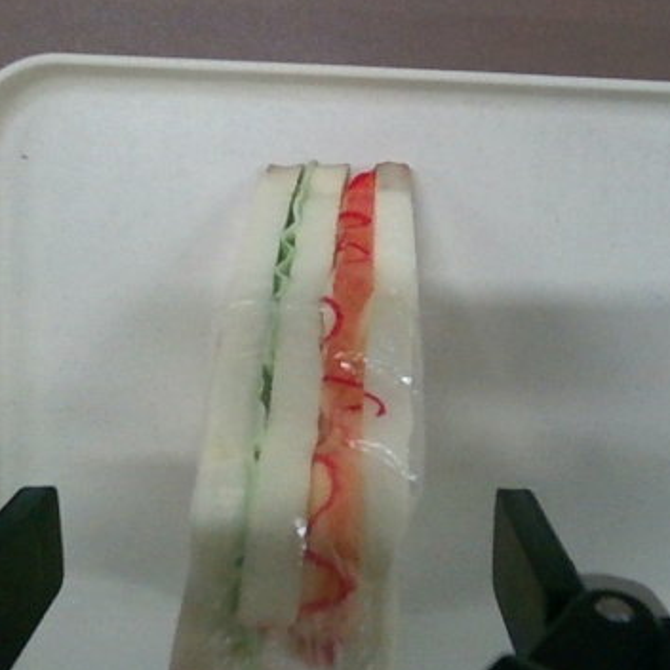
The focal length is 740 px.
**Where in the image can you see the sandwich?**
(316, 427)

